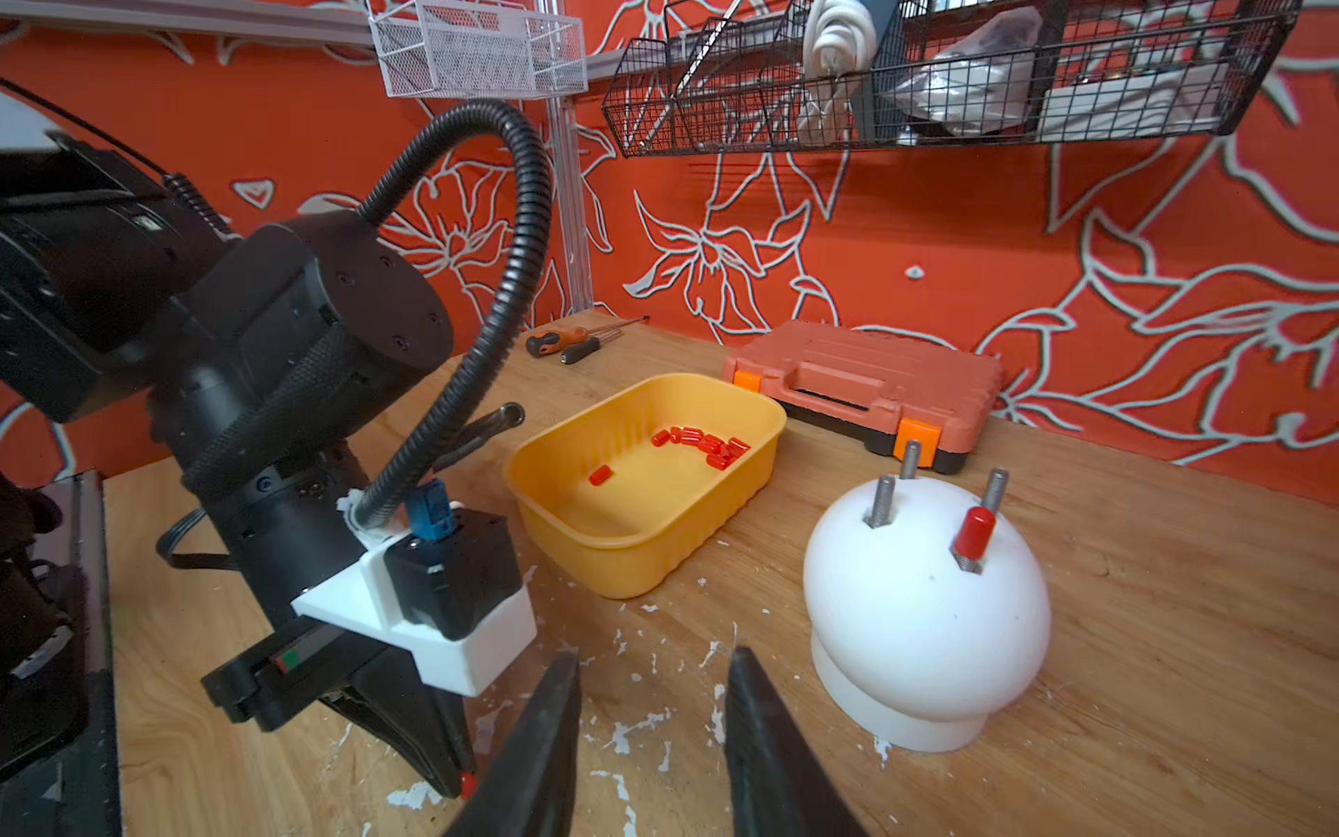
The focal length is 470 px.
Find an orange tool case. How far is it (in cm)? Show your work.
Location: (890, 390)
Opposite edges: (745, 347), (985, 421)
Span in the image = √((985 − 745)² + (421 − 347)²) = 251 px
Actual span ≈ 26.4 cm
Depth = focal length × actual span ÷ span in the image = 470 × 26.4 ÷ 251 = 49.4 cm
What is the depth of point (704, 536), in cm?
37.6
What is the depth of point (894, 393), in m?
0.470
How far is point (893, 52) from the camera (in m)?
0.420
